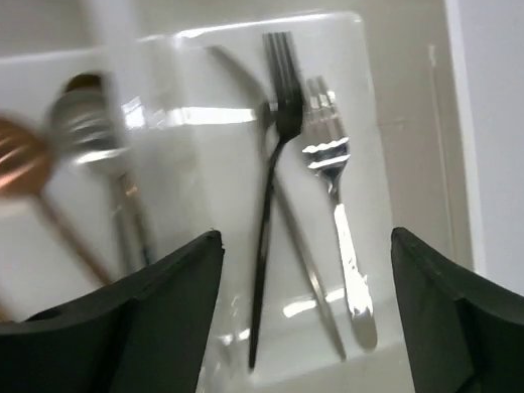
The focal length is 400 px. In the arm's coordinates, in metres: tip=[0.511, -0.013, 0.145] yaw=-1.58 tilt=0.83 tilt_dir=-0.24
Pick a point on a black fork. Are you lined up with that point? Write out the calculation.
Black fork: pixel (266, 215)
Going straight down, the gripper lands at: (270, 205)
Error right in the picture ≈ -0.003 m
Error up in the picture ≈ -0.006 m
Picture right, in the arm's axes = (cos(yaw), sin(yaw)) = (cos(-1.58), sin(-1.58)) = (-0.009, -1.000)
Picture up, in the arm's axes = (-sin(yaw), cos(yaw)) = (1.000, -0.009)
Move = error right * picture right + error up * picture up = -0.003 * (-0.009, -1.000) + (-0.006) * (1.000, -0.009) = (-0.006, 0.003) m
Goal = tip + move = (0.511, -0.013) + (-0.006, 0.003) = (0.505, -0.010) m
Length of the move = sqrt((-0.006)^2 + 0.003^2) = 0.007 m
Lined up (within 0.02 m)? 0.007 < 0.02, so yes
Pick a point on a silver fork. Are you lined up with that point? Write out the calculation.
Silver fork: pixel (341, 215)
Going straight down, the gripper lands at: (270, 205)
Error right in the picture ≈ 0.048 m
Error up in the picture ≈ -0.009 m
Picture right, in the arm's axes = (cos(yaw), sin(yaw)) = (cos(-1.58), sin(-1.58)) = (-0.009, -1.000)
Picture up, in the arm's axes = (-sin(yaw), cos(yaw)) = (1.000, -0.009)
Move = error right * picture right + error up * picture up = 0.048 * (-0.009, -1.000) + (-0.009) * (1.000, -0.009) = (-0.009, -0.048) m
Goal = tip + move = (0.511, -0.013) + (-0.009, -0.048) = (0.502, -0.061) m
Length of the move = sqrt((-0.009)^2 + (-0.048)^2) = 0.049 m
Lined up (within 0.02 m)? 0.049 >= 0.02, so no
